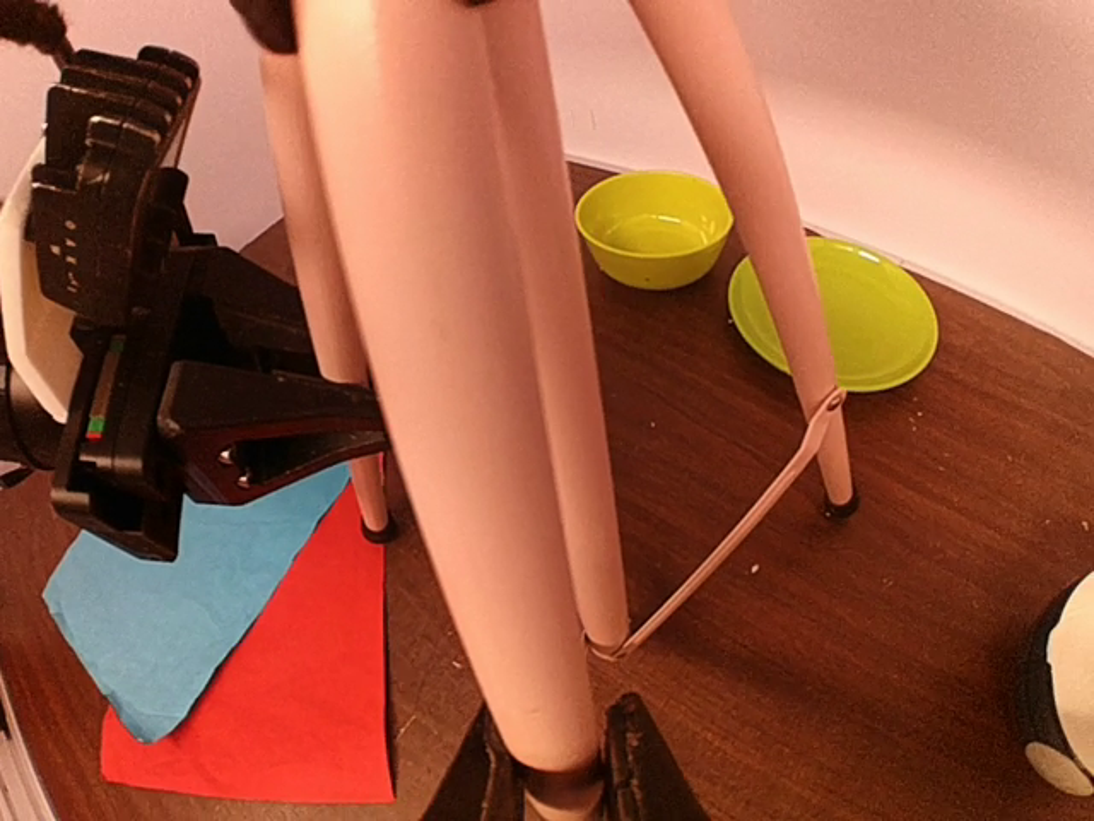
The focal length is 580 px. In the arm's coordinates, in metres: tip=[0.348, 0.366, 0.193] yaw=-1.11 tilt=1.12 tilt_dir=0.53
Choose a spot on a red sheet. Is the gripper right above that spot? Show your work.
Red sheet: at (286, 726)
Spot straight below the gripper: (564, 717)
Gap right in the picture ≈ -0.175 m
Gap up in the picture ≈ 0.018 m
Picture right, in the arm's axes = (cos(yaw), sin(yaw)) = (cos(-1.11), sin(-1.11)) = (0.445, -0.896)
Picture up, in the arm's axes = (-sin(yaw), cos(yaw)) = (0.896, 0.445)
Move = gap right × picture right + gap up × picture up = -0.175 × (0.445, -0.896) + 0.018 × (0.896, 0.445) = (-0.062, 0.165) m
New position = tip + move = (0.348, 0.366) + (-0.062, 0.165) = (0.286, 0.531) m
Length of the move = √((-0.062)² + 0.165²) = 0.176 m
Lined up (within 0.02 m)? 0.176 ≥ 0.02, so no
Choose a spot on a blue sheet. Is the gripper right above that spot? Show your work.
Blue sheet: at (149, 625)
Spot straight below the gripper: (564, 717)
Gap right in the picture ≈ -0.295 m
Gap up in the picture ≈ 0.066 m
Picture right, in the arm's axes = (cos(yaw), sin(yaw)) = (cos(-1.11), sin(-1.11)) = (0.445, -0.896)
Picture up, in the arm's axes = (-sin(yaw), cos(yaw)) = (0.896, 0.445)
Move = gap right × picture right + gap up × picture up = -0.295 × (0.445, -0.896) + 0.066 × (0.896, 0.445) = (-0.072, 0.294) m
New position = tip + move = (0.348, 0.366) + (-0.072, 0.294) = (0.276, 0.660) m
Length of the move = √((-0.072)² + 0.294²) = 0.303 m
Lined up (within 0.02 m)? 0.303 ≥ 0.02, so no
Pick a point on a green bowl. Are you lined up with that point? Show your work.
Green bowl: at (655, 226)
Spot straight below the gripper: (564, 717)
Gap right in the picture ≈ 0.057 m
Gap up in the picture ≈ 0.371 m
Picture right, in the arm's axes = (cos(yaw), sin(yaw)) = (cos(-1.11), sin(-1.11)) = (0.445, -0.896)
Picture up, in the arm's axes = (-sin(yaw), cos(yaw)) = (0.896, 0.445)
Move = gap right × picture right + gap up × picture up = 0.057 × (0.445, -0.896) + 0.371 × (0.896, 0.445) = (0.358, 0.114) m
New position = tip + move = (0.348, 0.366) + (0.358, 0.114) = (0.706, 0.480) m
Length of the move = √(0.358² + 0.114²) = 0.376 m
Lined up (within 0.02 m)? 0.376 ≥ 0.02, so no
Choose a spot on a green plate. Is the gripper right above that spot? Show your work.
Green plate: at (882, 324)
Spot straight below the gripper: (564, 717)
Gap right in the picture ≈ 0.205 m
Gap up in the picture ≈ 0.255 m
Picture right, in the arm's axes = (cos(yaw), sin(yaw)) = (cos(-1.11), sin(-1.11)) = (0.445, -0.896)
Picture up, in the arm's axes = (-sin(yaw), cos(yaw)) = (0.896, 0.445)
Move = gap right × picture right + gap up × picture up = 0.205 × (0.445, -0.896) + 0.255 × (0.896, 0.445) = (0.320, -0.070) m
New position = tip + move = (0.348, 0.366) + (0.320, -0.070) = (0.668, 0.296) m
Length of the move = √(0.320² + (-0.070)²) = 0.328 m
Lined up (within 0.02 m)? 0.328 ≥ 0.02, so no
